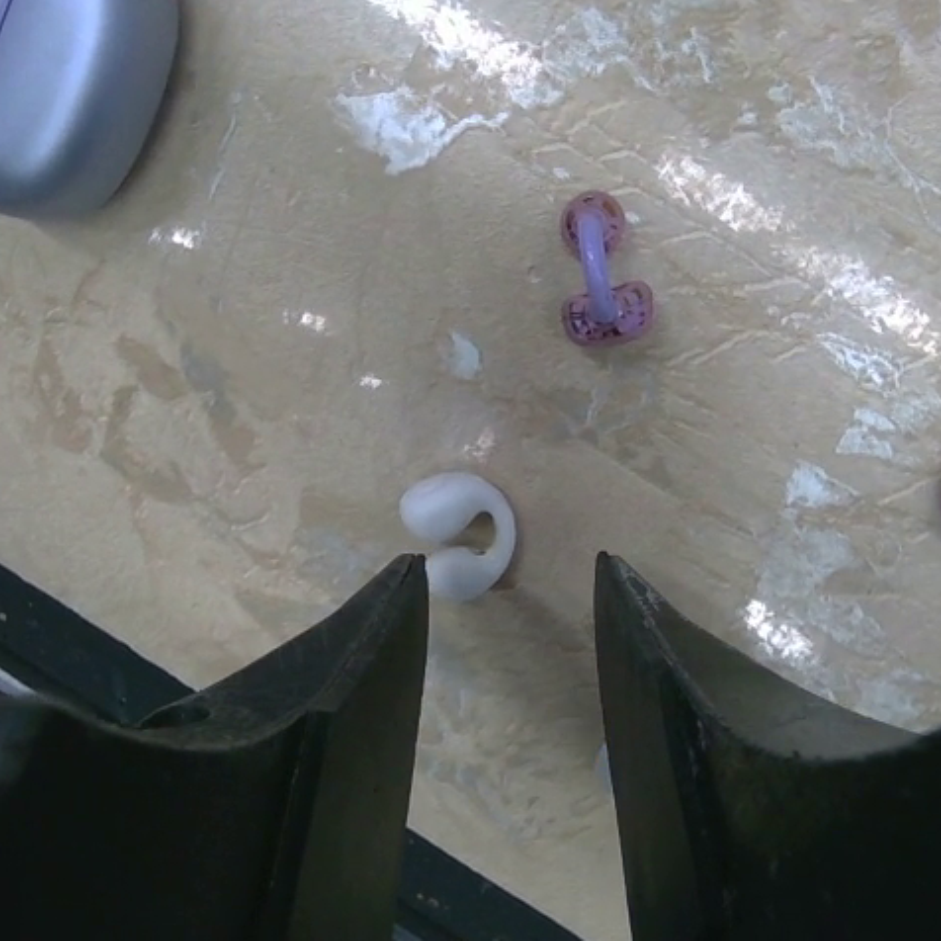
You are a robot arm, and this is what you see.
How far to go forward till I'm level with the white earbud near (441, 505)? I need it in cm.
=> The white earbud near (441, 505) is 2.1 cm ahead.
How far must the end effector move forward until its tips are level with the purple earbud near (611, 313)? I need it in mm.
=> 30 mm.
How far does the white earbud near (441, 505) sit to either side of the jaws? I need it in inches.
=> My estimate is 0.6 in to the left.
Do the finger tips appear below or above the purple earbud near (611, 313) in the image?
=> The finger tips appear below the purple earbud near (611, 313) in the image.
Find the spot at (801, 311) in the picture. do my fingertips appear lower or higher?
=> The fingertips are lower in the picture.
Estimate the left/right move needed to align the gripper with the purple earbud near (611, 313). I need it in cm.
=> That's 1.8 cm to the right.
